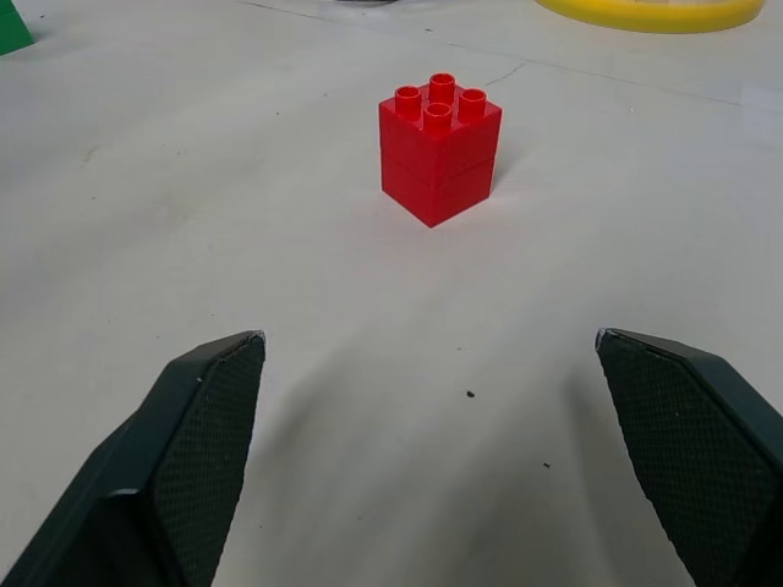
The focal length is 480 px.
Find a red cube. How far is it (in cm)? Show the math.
Position in the image: (438, 127)
Edges: (440, 73), (440, 221)
Apparent size = 221 − 73 = 148 px
True size ≈ 5.1 cm
Depth = focal length × true size ÷ apparent size = 480 × 5.1 ÷ 148 = 16.5 cm
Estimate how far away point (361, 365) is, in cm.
12.9
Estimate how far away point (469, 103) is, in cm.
15.4
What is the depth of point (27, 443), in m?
0.118
